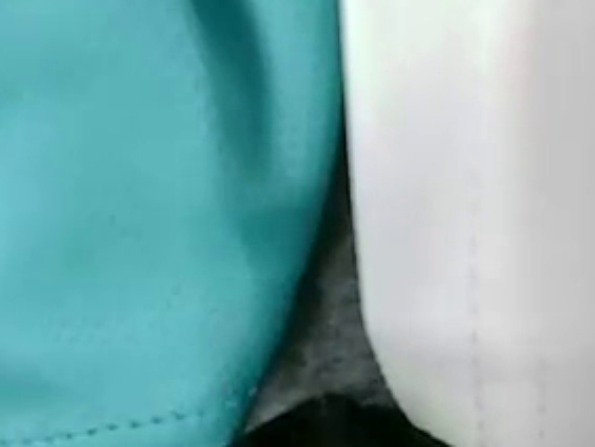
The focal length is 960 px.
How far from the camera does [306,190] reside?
10.4cm

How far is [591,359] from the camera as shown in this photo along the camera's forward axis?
114 mm

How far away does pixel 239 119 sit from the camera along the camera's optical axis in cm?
9.8

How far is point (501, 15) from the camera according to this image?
9.6 centimetres

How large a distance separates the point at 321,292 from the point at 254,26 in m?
0.04

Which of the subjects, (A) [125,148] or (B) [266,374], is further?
(B) [266,374]

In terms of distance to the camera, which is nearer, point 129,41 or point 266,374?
point 129,41

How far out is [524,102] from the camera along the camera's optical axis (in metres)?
0.10

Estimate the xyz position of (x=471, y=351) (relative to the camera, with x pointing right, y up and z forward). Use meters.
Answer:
(0.021, -0.015, 0.114)

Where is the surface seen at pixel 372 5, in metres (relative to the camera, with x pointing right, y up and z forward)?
(0.007, 0.022, 0.096)

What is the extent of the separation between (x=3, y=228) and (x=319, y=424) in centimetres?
4.3

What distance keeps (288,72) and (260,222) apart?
0.66 inches

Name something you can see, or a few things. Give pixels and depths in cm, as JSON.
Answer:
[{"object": "teal shirt", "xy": [13, 152], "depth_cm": 10.1}]

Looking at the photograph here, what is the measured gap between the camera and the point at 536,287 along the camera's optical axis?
11.0 cm

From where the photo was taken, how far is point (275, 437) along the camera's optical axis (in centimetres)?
11.4

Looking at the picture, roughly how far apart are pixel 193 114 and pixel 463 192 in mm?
31

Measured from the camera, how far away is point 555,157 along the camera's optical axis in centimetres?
10.3
